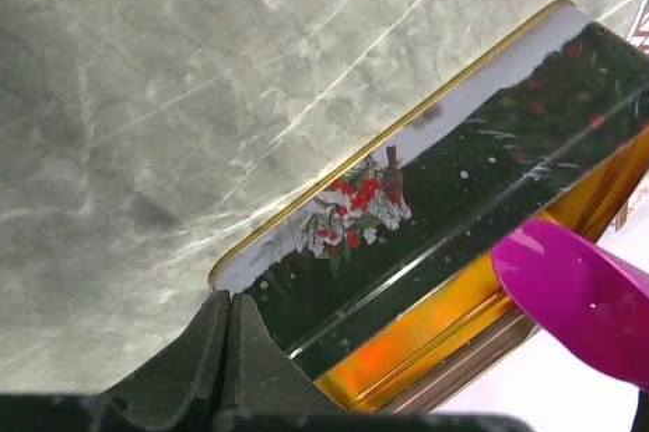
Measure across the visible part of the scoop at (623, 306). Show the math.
Physical span ≈ 5.8 cm
Edge pixels: (586, 362), (646, 273)
Span in the image = √((646 - 586)² + (362 - 273)²) = 107 px
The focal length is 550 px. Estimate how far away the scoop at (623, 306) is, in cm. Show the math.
Distance = focal length × physical span / span in the image = 550 × 5.8 / 107 = 29.8 cm
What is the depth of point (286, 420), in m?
0.033
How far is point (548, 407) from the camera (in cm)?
84.9
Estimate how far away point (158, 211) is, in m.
0.158
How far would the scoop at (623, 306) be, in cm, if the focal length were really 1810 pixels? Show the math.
Distance = focal length × physical span / span in the image = 1810 × 5.8 / 107 = 98.1 cm
